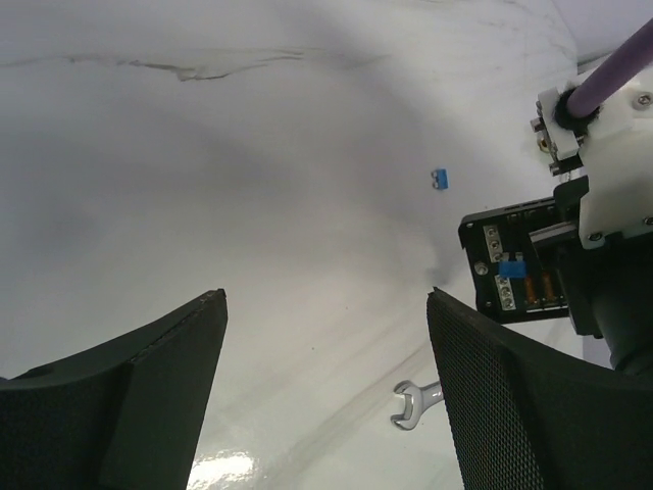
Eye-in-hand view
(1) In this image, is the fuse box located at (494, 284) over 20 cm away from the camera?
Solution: Yes.
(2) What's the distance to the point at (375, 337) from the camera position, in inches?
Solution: The camera is 11.7 in from the point at (375, 337).
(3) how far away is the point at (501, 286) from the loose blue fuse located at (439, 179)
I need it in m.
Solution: Around 0.118 m, point to point.
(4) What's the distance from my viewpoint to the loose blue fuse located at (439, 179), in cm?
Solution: I'd estimate 36.9 cm.
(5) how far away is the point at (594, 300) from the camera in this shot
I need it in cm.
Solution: Roughly 18.6 cm.
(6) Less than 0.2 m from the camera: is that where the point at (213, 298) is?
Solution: Yes.
